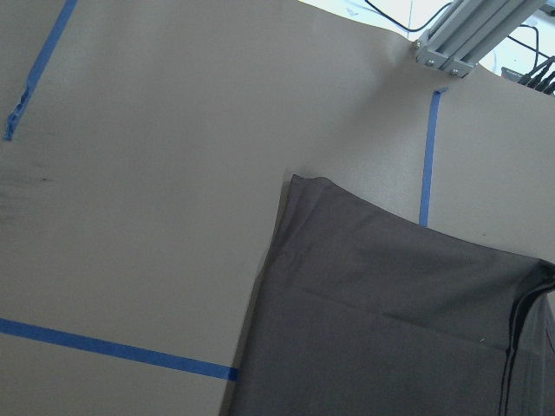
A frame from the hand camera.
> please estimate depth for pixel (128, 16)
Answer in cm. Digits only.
40.5
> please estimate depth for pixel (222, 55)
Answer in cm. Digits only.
41.8
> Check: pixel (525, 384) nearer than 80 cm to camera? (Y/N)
Y
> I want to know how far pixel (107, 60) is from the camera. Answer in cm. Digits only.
38.7
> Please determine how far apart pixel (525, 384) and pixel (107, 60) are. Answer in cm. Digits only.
51.4
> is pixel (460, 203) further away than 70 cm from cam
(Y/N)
N
